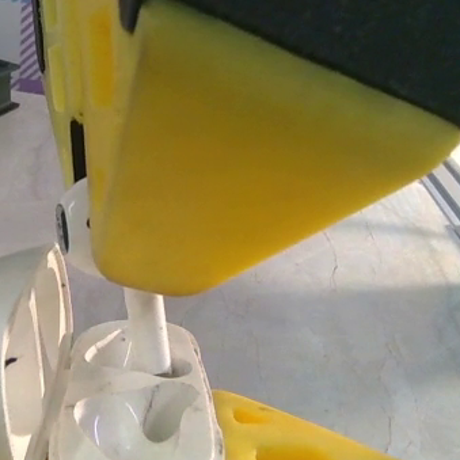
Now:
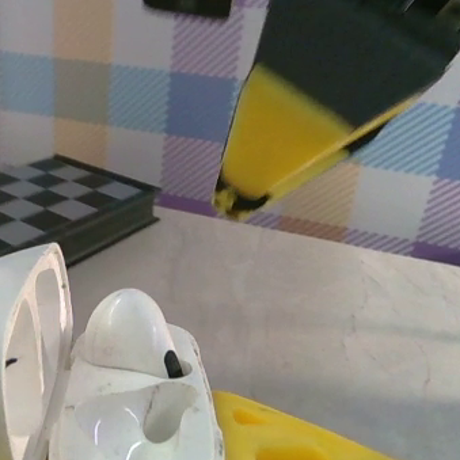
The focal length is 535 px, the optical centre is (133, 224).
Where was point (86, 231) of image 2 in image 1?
out of view
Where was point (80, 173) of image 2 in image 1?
out of view
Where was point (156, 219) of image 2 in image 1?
[15, 104]
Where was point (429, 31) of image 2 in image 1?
moved
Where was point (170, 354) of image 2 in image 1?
on the gripper
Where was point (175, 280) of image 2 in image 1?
[40, 173]
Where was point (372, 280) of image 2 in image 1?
hidden
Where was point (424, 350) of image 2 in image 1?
[327, 236]
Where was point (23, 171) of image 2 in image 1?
out of view
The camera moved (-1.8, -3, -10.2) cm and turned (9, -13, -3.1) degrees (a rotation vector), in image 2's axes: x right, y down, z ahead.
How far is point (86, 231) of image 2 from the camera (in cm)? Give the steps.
In image 1: out of view, so can't triangulate
Depth by eye ≈ 55.4 cm
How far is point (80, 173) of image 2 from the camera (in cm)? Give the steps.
In image 1: out of view, so can't triangulate
Depth by eye ≈ 68.9 cm
